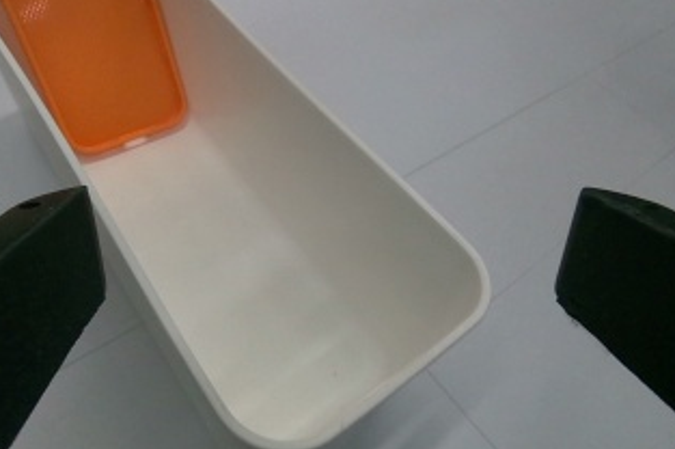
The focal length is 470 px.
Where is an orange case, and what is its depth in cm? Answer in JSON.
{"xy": [89, 26], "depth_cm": 25.2}
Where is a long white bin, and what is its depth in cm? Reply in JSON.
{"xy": [307, 286], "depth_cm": 24.6}
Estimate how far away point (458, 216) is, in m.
0.29
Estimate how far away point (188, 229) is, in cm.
25.5
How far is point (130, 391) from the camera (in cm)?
20.7
